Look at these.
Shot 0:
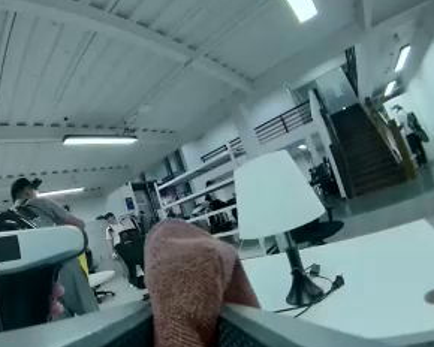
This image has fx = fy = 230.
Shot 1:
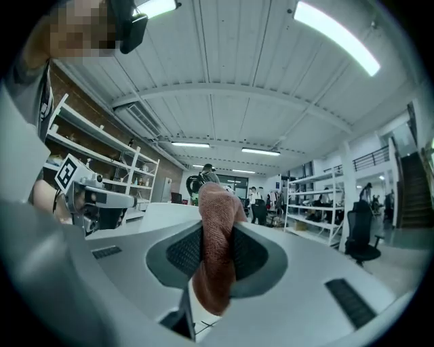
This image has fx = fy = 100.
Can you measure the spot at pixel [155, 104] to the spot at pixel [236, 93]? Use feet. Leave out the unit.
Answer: 6.3
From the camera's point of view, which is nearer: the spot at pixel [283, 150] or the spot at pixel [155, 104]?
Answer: spot at pixel [155, 104]
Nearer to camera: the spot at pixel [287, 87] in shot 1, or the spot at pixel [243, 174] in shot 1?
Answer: spot at pixel [287, 87] in shot 1
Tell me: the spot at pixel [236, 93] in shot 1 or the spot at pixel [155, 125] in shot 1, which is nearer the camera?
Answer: spot at pixel [236, 93] in shot 1
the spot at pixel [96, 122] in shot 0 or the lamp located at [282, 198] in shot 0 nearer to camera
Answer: lamp located at [282, 198] in shot 0
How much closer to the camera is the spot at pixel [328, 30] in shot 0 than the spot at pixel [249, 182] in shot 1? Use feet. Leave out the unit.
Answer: 8.3
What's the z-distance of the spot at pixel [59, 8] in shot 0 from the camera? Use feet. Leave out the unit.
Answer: 4.1
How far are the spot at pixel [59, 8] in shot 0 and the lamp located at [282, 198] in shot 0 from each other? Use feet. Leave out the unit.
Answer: 6.5
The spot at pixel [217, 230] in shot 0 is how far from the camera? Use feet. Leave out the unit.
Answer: 13.2
